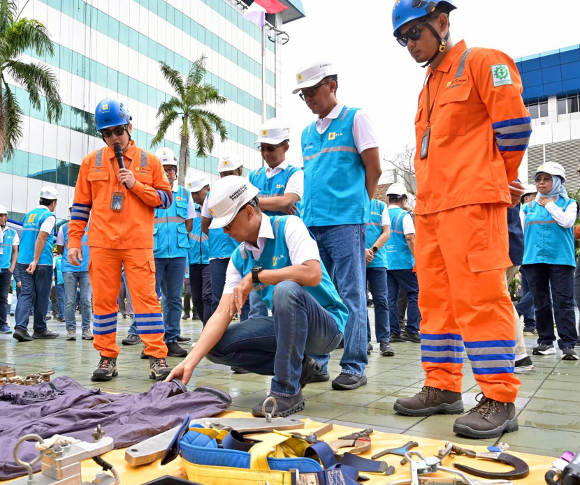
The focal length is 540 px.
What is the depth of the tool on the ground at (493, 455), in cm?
231.6
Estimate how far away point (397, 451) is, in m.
2.46
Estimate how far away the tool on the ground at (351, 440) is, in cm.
257.6
